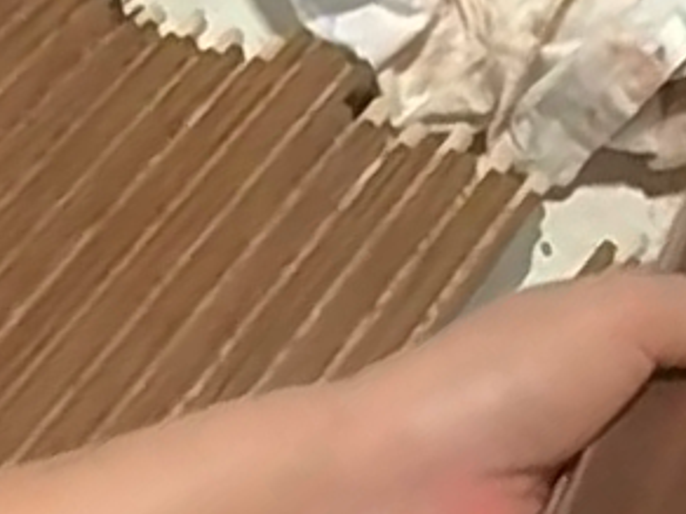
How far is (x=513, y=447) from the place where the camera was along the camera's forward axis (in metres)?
0.285

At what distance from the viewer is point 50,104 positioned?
1.608 feet

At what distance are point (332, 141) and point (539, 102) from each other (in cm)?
7.2

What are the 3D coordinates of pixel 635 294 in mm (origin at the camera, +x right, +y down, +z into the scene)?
(63, 8, 302)

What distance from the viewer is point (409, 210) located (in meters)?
0.465

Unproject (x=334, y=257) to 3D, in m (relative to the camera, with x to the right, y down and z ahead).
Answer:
(-0.002, 0.000, 0.459)

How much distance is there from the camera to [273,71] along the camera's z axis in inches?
19.44

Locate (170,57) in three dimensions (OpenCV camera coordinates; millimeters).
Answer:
(-59, -69, 498)

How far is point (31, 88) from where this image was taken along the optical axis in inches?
19.37

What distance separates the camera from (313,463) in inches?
11.06

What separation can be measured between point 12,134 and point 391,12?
135 millimetres

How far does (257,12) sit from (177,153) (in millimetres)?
121

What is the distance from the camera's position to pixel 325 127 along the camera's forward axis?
18.88 inches

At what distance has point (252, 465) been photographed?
281mm

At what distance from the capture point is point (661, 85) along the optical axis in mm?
467

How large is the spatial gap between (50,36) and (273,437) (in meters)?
0.264

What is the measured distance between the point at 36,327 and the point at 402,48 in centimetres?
16.0

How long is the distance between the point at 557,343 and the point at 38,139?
0.245m
